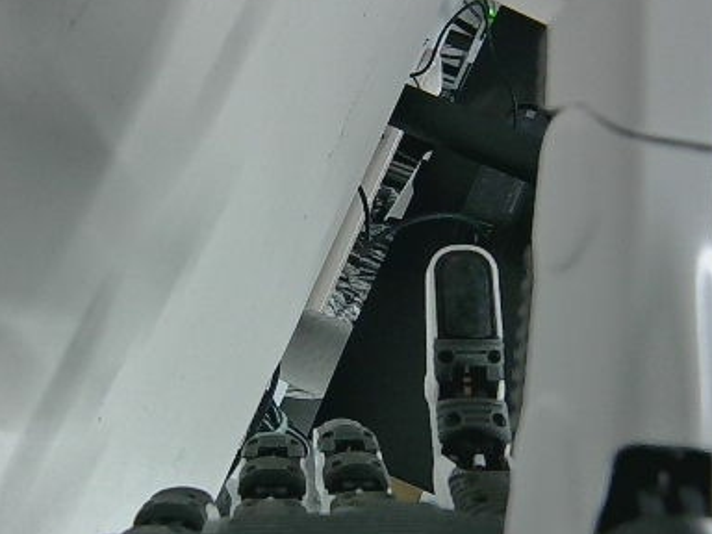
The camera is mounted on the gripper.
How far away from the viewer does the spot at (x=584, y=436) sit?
3 inches.

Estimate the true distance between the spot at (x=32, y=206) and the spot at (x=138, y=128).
2 inches.

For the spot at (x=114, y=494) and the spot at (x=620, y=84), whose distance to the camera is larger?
The spot at (x=114, y=494).

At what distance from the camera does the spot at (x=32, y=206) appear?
7 inches.

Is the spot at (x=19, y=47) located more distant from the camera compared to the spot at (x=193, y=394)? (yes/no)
No.

